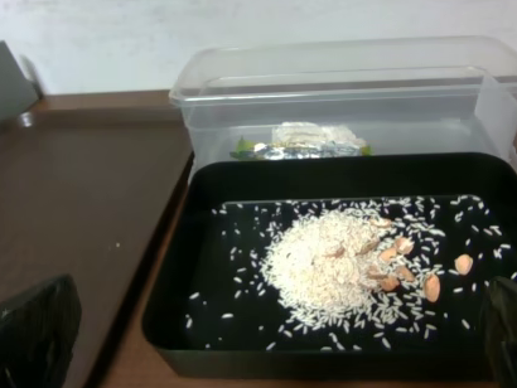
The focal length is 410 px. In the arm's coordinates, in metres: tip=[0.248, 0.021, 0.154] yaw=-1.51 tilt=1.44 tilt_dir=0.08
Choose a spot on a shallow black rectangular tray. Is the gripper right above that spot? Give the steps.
Shallow black rectangular tray: pixel (443, 358)
Where the gripper would land: below the picture
Error right in the picture: about 0.075 m
Error up in the picture: about 0.069 m
Picture right, in the arm's axes = (cos(yaw), sin(yaw)) = (cos(-1.51), sin(-1.51)) = (0.061, -0.998)
Picture up, in the arm's axes = (-sin(yaw), cos(yaw)) = (0.998, 0.061)
Move = error right * picture right + error up * picture up = 0.075 * (0.061, -0.998) + 0.069 * (0.998, 0.061) = (0.073, -0.071) m
Target = tip + move = (0.248, 0.021) + (0.073, -0.071) = (0.321, -0.050) m
Distance to move = sqrt(0.073^2 + (-0.071)^2) = 0.102 m
Lined up (within 0.02 m)? 0.102 >= 0.02, so no
